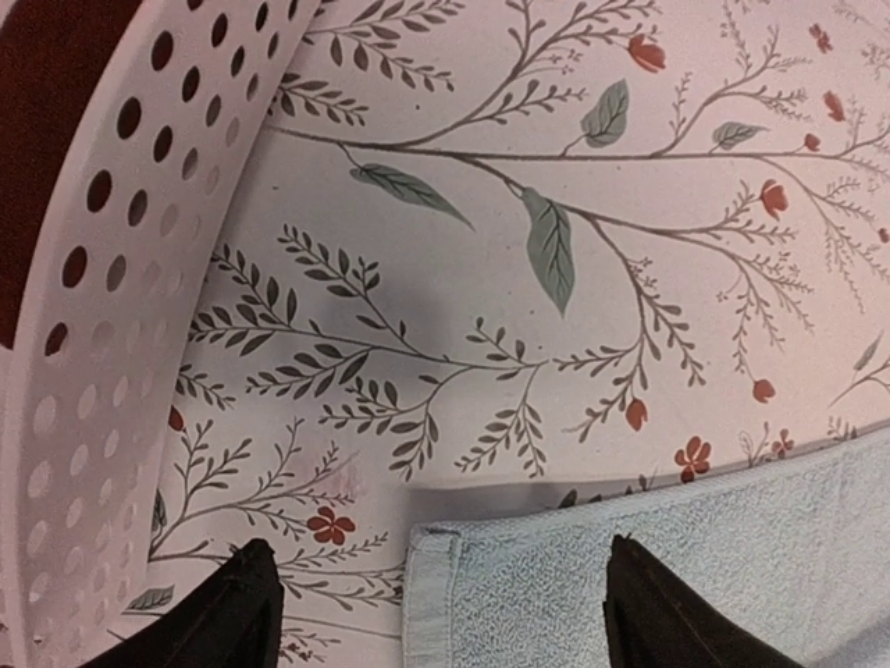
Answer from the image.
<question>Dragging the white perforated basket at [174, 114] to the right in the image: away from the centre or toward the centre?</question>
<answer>toward the centre</answer>
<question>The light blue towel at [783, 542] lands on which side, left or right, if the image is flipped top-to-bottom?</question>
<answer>right</answer>
